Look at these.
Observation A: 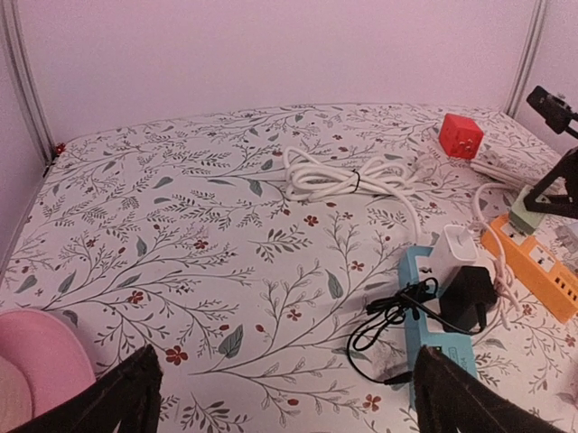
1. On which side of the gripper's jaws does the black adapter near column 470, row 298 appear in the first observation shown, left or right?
right
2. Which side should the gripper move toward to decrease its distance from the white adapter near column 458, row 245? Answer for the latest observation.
right
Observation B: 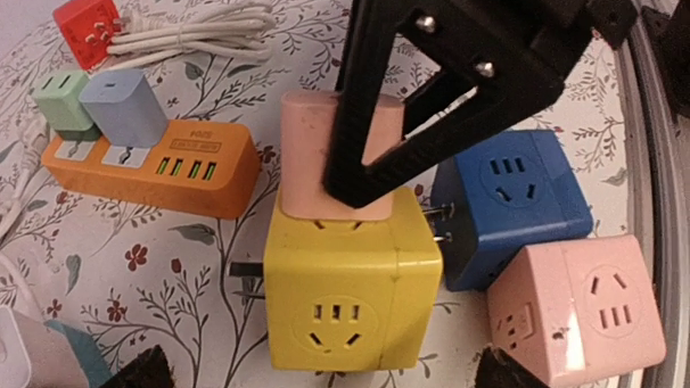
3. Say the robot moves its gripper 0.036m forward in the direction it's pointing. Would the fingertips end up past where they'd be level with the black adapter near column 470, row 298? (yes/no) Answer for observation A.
no
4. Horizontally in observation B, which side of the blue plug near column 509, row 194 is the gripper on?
left
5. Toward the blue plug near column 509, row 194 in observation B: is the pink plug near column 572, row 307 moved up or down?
up
